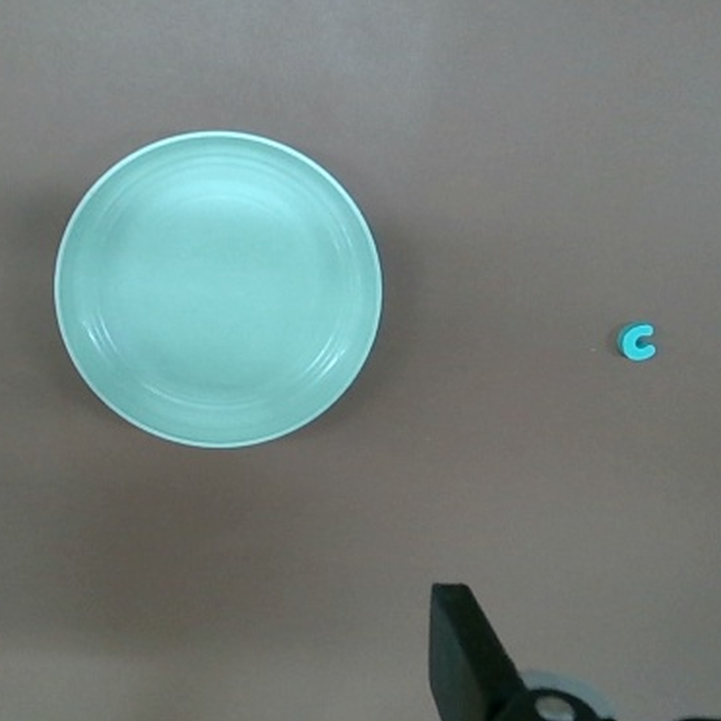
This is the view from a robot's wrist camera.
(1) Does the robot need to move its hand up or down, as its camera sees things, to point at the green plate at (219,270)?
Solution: Up.
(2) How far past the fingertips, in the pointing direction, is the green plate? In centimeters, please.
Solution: Around 31.2 centimeters.
